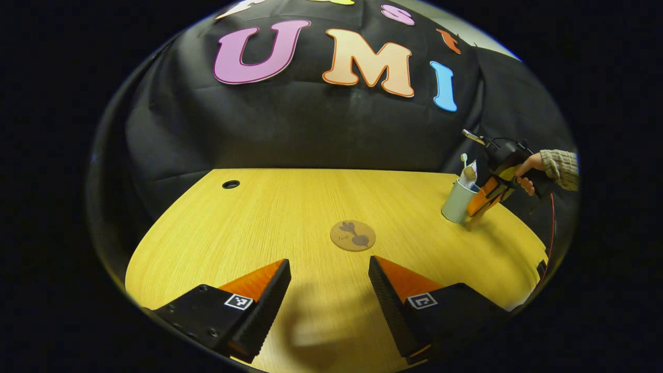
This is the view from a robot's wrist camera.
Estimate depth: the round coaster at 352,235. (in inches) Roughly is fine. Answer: 11
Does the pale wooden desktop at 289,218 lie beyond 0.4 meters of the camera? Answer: no
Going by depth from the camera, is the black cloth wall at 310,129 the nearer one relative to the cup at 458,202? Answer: no
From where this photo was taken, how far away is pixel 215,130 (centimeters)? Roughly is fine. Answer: 41
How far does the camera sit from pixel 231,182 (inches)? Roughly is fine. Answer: 16
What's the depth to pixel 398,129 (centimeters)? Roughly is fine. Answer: 54
